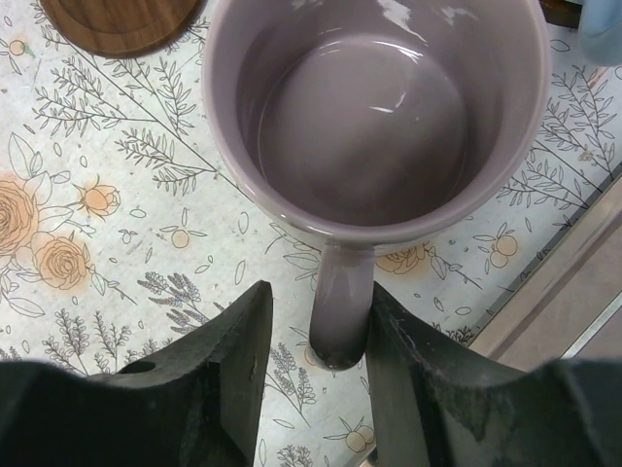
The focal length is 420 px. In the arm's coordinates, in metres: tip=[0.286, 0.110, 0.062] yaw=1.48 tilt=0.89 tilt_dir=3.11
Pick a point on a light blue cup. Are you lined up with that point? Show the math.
Light blue cup: at (621, 36)
Going straight down, the gripper lands at: (315, 290)
Offset right in the image: about 0.106 m
Offset up in the image: about 0.088 m
Image right, in the arm's axes = (cos(yaw), sin(yaw)) = (cos(1.48), sin(1.48)) = (0.091, 0.996)
Image up, in the arm's axes = (-sin(yaw), cos(yaw)) = (-0.996, 0.091)
Move = offset right * image right + offset up * image up = 0.106 * (0.091, 0.996) + 0.088 * (-0.996, 0.091) = (-0.078, 0.114) m
Target = tip + move = (0.286, 0.110) + (-0.078, 0.114) = (0.208, 0.224) m
Distance to move = sqrt((-0.078)^2 + 0.114^2) = 0.138 m
Lined up (within 0.02 m)? 0.138 >= 0.02, so no
